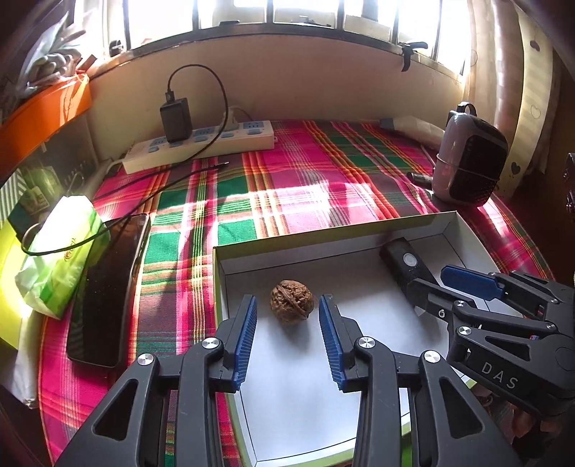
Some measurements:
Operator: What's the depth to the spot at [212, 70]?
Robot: around 29.8 cm
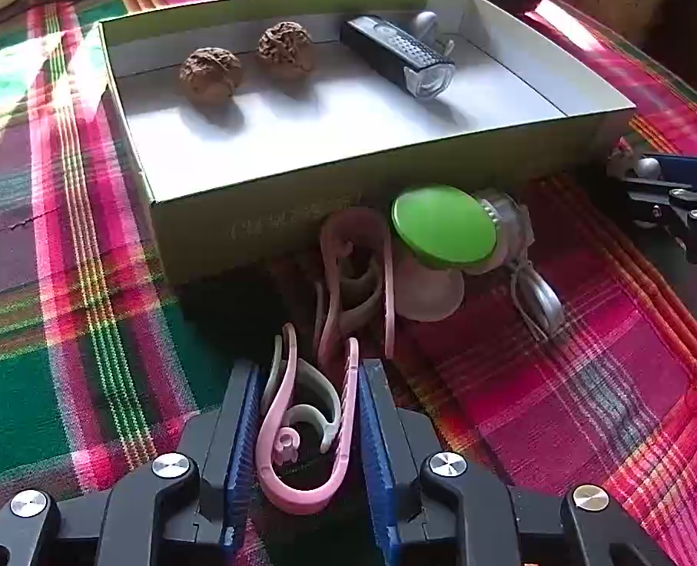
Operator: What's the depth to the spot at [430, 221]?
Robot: around 13.5 cm
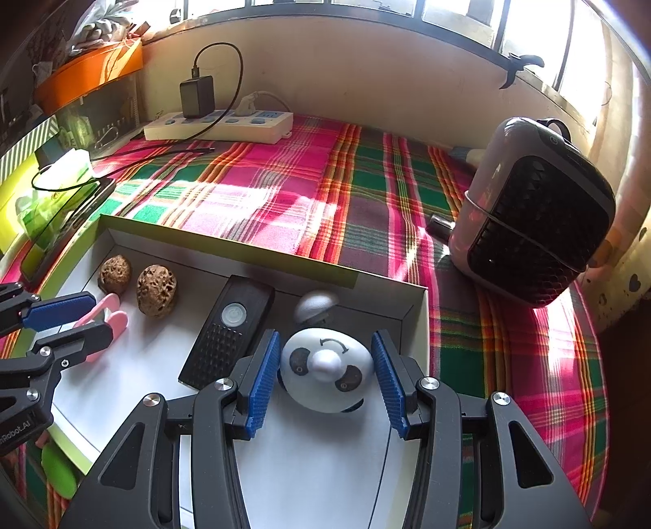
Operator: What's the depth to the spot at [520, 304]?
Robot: around 16.9 cm
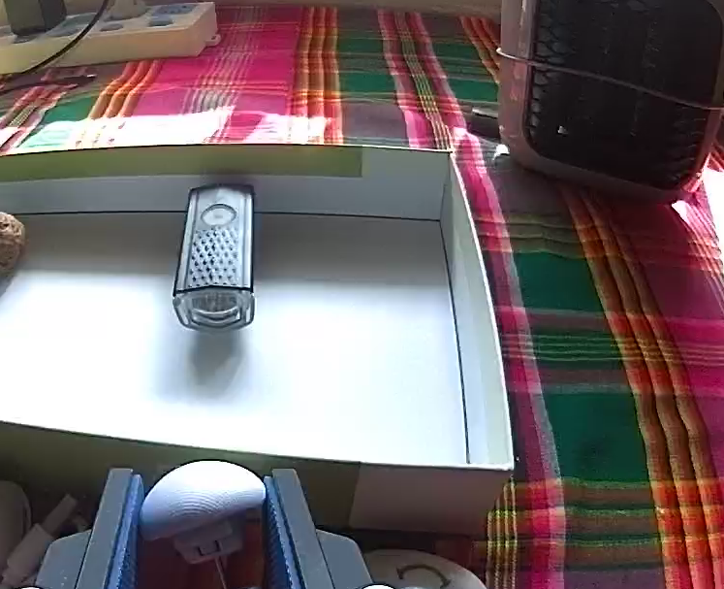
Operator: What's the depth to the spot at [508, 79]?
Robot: around 27.8 cm
